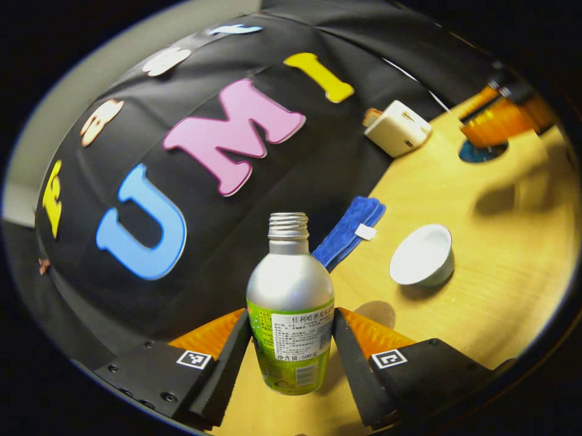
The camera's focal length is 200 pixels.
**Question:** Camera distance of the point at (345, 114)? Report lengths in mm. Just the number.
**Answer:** 614

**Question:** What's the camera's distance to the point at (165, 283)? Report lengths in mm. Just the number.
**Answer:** 466

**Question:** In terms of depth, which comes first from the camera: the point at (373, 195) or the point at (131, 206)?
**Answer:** point at (131, 206)

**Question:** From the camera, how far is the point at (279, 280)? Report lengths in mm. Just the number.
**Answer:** 110

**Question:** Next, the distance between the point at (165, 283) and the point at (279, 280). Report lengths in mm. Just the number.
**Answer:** 545

